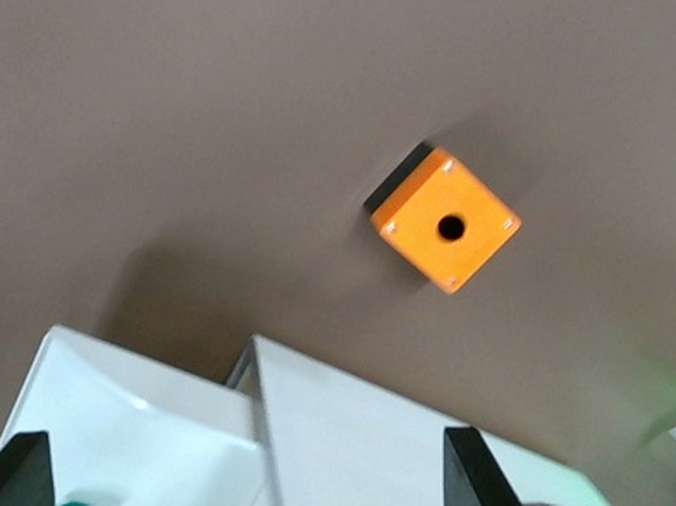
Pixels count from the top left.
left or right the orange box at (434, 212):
right
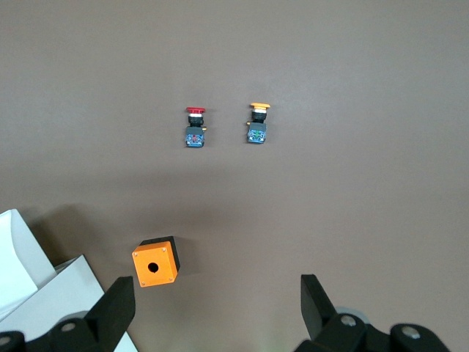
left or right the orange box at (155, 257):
left
